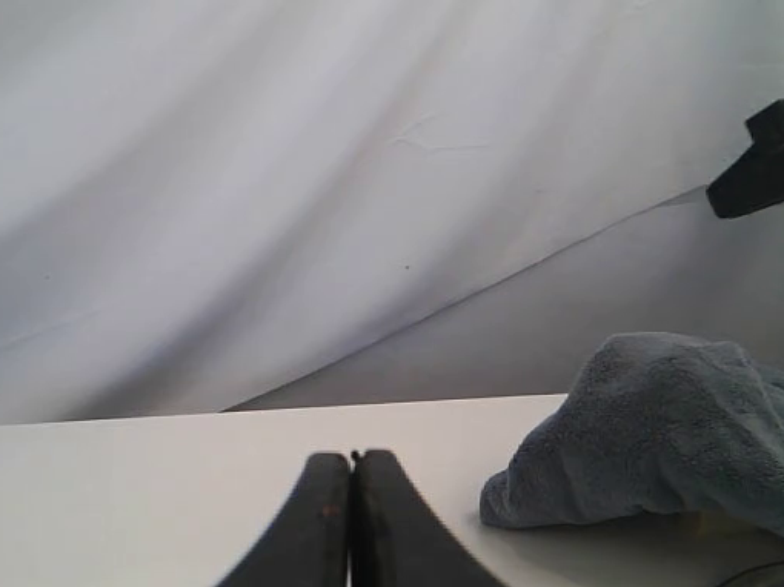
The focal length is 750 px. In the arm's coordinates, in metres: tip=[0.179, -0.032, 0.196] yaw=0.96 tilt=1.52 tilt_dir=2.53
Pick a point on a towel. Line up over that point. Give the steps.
Towel: pixel (678, 438)
Going straight down, the gripper lands: below the image
Offset right in the image ≈ 0.140 m
Offset up in the image ≈ 0.180 m
Image right, in the arm's axes = (cos(yaw), sin(yaw)) = (cos(0.96), sin(0.96)) = (0.574, 0.819)
Image up, in the arm's axes = (-sin(yaw), cos(yaw)) = (-0.819, 0.574)
Move = offset right × image right + offset up × image up = 0.140 × (0.574, 0.819) + 0.180 × (-0.819, 0.574) = (-0.067, 0.218) m
Target = tip + move = (0.179, -0.032) + (-0.067, 0.218) = (0.112, 0.186) m
Length of the move = √((-0.067)² + 0.218²) = 0.228 m
Lined up before the move (within 0.02 m)? 0.228 ≥ 0.02, so no
